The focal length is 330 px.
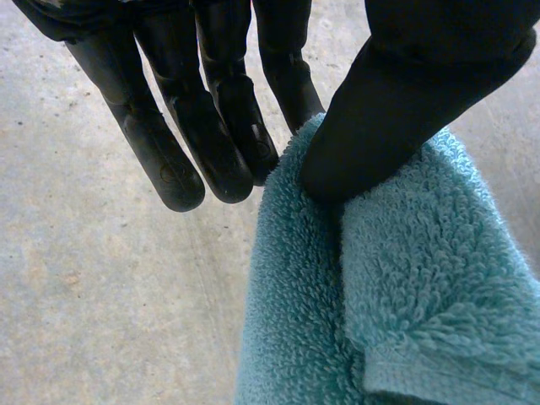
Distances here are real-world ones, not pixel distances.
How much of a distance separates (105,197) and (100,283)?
0.175 m

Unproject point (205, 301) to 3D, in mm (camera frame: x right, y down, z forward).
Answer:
(-143, 211, 724)

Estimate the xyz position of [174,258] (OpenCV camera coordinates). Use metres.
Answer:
(-0.210, 0.116, 0.718)

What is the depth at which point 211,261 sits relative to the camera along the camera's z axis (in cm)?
74.7

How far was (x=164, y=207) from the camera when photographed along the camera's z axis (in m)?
0.733

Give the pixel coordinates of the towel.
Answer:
[380,286]

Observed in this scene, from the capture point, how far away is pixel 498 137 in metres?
1.015

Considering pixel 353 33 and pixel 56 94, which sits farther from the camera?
pixel 353 33

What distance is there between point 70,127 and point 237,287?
49.4 centimetres

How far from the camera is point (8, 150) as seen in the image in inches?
25.06

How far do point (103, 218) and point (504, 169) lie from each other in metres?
1.116

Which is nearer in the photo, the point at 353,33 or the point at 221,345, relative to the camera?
the point at 221,345

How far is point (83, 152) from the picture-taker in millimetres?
686

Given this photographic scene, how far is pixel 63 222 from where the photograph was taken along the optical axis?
25.48 inches

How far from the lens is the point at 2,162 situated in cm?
62.9

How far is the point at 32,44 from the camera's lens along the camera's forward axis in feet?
2.276

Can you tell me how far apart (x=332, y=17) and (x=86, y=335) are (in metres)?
1.005
